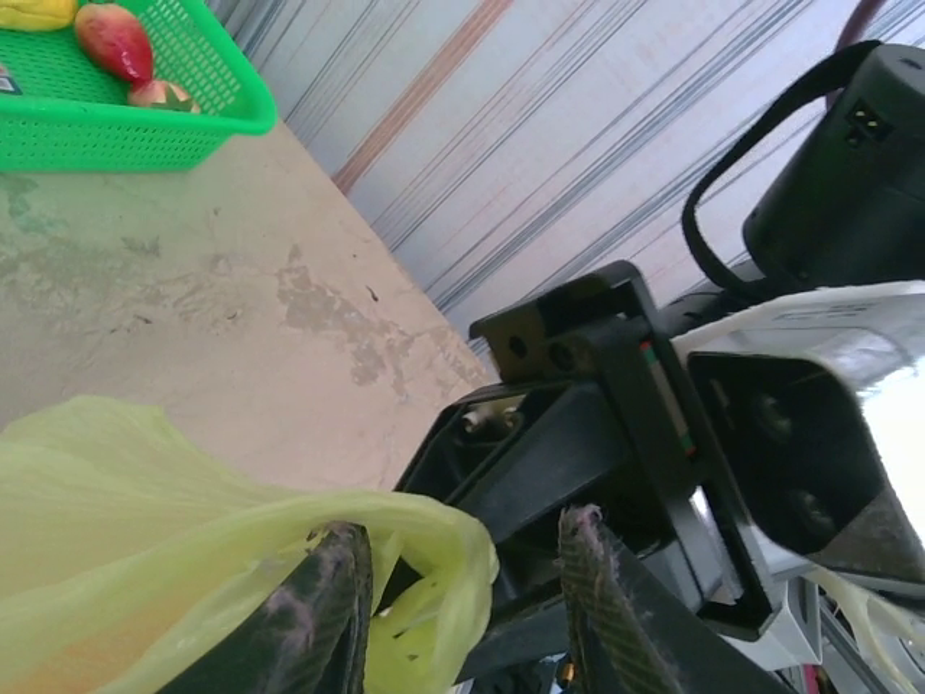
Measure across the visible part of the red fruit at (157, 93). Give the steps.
True size ≈ 5.2 cm
Edge pixels: (130, 91), (191, 97)
Size in pixels = √((191 − 130)² + (97 − 91)²) = 61 px
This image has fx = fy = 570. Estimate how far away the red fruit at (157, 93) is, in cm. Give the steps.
Distance from the camera = focal length × true size ÷ size in pixels = 570 × 5.2 ÷ 61 = 48.6 cm
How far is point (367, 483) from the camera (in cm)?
49.0
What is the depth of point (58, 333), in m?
0.37
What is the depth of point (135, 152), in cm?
45.6
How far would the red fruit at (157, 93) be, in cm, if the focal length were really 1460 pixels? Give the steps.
Distance from the camera = focal length × true size ÷ size in pixels = 1460 × 5.2 ÷ 61 = 124.5 cm
